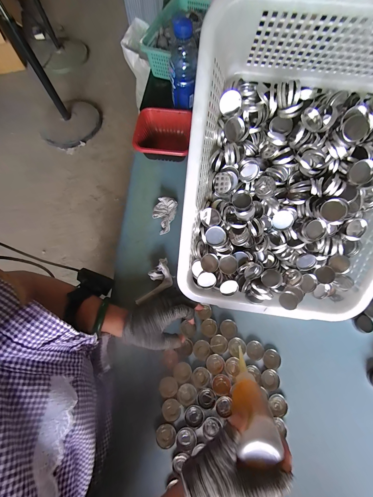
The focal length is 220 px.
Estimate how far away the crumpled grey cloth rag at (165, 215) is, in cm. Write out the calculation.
Opposite edges: (173, 198), (160, 235)
Real span ~ 9.3 cm
Apparent span = sqrt((173 - 160)**2 + (235 - 198)**2) = 39 px
Depth = focal length * real span / apparent span = 220 * 9.3 / 39 = 52.5 cm
